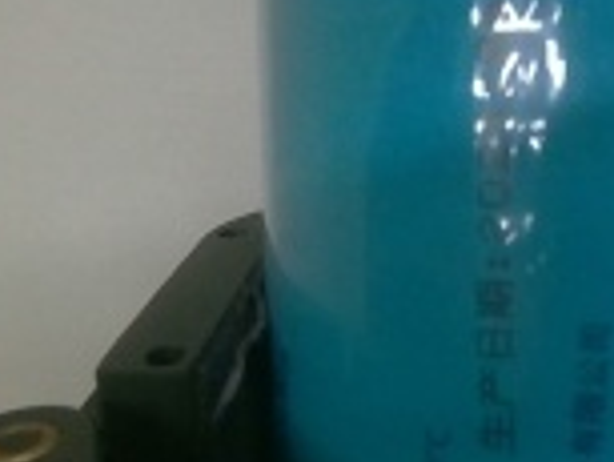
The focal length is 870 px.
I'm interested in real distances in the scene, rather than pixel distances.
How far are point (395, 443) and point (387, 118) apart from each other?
2.4 cm

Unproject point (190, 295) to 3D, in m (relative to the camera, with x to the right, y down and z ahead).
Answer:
(-0.010, 0.006, 0.084)

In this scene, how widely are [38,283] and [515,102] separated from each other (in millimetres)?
168

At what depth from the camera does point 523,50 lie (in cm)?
5.8

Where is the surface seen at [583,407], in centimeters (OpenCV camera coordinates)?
(2.0, 1.3, 6.0)

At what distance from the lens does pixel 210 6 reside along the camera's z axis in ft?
0.666

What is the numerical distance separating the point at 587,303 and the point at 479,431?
0.012 meters

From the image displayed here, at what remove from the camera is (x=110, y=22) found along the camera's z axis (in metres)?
0.204

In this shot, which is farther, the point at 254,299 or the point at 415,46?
the point at 254,299

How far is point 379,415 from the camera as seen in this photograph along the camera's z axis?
0.067 metres

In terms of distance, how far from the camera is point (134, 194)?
206 mm

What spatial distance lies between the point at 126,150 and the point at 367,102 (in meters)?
0.148

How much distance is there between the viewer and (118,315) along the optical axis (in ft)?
0.684

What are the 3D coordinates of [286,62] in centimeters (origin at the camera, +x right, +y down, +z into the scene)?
(-0.1, -1.4, 7.2)

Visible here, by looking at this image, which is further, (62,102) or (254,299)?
(62,102)

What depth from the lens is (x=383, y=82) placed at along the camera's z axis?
0.208 ft

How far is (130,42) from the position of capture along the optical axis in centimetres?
20.4

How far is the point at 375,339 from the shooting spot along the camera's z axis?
2.61 inches

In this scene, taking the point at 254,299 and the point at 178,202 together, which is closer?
the point at 254,299

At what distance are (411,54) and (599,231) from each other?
0.018 meters

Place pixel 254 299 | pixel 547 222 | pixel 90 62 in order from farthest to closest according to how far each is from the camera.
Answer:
pixel 90 62, pixel 254 299, pixel 547 222

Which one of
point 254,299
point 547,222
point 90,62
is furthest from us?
point 90,62

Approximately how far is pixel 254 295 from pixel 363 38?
31mm
